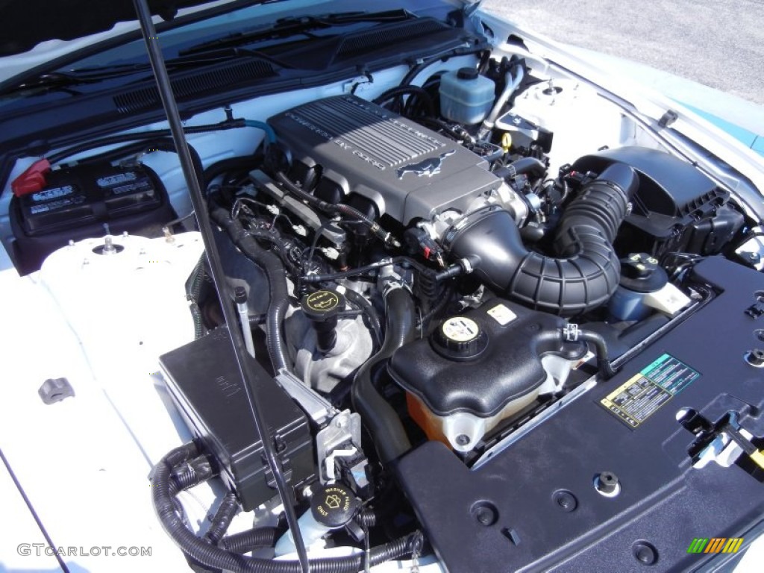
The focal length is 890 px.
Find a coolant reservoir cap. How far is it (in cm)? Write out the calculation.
Position in the image: (459, 339)
Edge pixels: (433, 338), (487, 339)
Span in the image = √((487 - 433)² + (339 - 338)²) = 54 px
Physical span ≈ 7.5 cm
Distance from the camera = focal length × physical span / span in the image = 890 × 7.5 / 54 = 123.6 cm
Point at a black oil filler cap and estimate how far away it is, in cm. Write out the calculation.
Position in the image: (323, 315)
Edge pixels: (321, 289), (326, 351)
Span in the image = √((326 - 321)² + (351 - 289)²) = 62 px
Physical span ≈ 9.2 cm
Distance from the camera = focal length × physical span / span in the image = 890 × 9.2 / 62 = 132.1 cm
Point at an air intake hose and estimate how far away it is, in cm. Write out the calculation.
Position in the image: (571, 242)
Edge pixels: (473, 271), (623, 220)
Span in the image = √((623 - 473)² + (271 - 220)²) = 158 px
Physical span ≈ 24.5 cm
Distance from the camera = focal length × physical span / span in the image = 890 × 24.5 / 158 = 138.0 cm
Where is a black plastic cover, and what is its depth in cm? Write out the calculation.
Position in the image: (233, 417)
Edge pixels: (181, 347), (294, 486)
Span in the image = √((294 - 181)² + (486 - 347)²) = 179 px
Physical span ≈ 23.6 cm
Distance from the camera = focal length × physical span / span in the image = 890 × 23.6 / 179 = 117.3 cm
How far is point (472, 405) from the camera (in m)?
1.189
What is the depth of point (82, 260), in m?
1.309
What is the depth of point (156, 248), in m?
1.364
